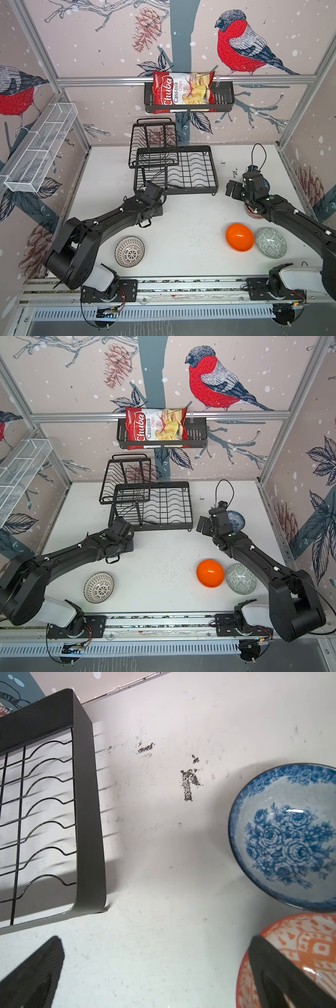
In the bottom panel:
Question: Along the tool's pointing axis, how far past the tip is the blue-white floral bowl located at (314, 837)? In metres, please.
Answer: Approximately 0.10 metres

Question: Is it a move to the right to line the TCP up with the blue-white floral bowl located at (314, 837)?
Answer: Yes

